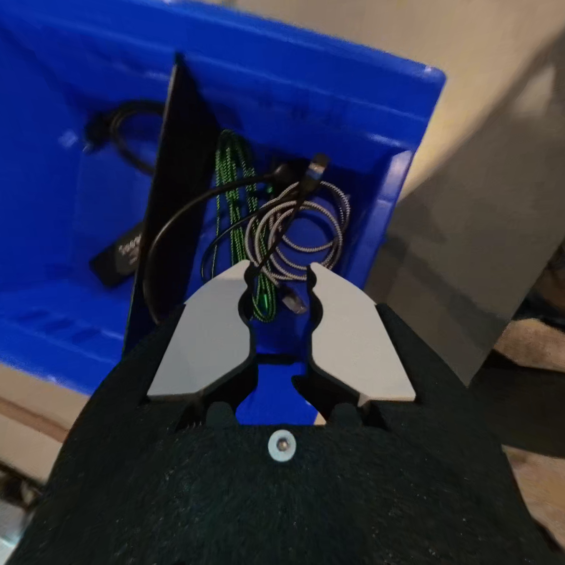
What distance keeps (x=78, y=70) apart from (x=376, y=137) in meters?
0.22

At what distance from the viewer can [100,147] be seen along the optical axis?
22.5cm

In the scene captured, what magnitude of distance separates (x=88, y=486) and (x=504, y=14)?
334 mm

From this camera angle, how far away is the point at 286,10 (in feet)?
0.62

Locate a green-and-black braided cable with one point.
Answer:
(235, 195)

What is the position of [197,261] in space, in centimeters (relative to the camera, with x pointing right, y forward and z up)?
(-8.2, 23.0, 2.1)

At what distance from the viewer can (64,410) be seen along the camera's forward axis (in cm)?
28.4

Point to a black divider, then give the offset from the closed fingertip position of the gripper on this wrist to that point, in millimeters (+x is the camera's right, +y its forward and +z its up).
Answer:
(180,171), offset (-70, 23, 68)

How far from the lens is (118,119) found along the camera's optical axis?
19.8cm

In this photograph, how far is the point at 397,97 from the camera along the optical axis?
4.53 inches

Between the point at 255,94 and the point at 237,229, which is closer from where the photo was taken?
the point at 255,94

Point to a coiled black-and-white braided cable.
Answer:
[324,247]

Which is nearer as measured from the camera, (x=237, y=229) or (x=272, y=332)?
(x=237, y=229)

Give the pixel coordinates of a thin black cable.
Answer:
(183, 211)

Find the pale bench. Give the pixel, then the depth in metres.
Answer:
(351, 33), 0.186 metres

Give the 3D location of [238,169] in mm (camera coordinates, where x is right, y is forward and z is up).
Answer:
(-39, 208, 99)

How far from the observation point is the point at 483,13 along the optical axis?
175mm

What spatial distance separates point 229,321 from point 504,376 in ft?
1.03

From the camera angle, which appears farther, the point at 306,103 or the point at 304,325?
the point at 304,325

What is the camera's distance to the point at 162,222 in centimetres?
16.4

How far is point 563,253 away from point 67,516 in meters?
0.32

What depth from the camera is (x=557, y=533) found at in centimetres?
104.7

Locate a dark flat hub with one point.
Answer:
[119,259]
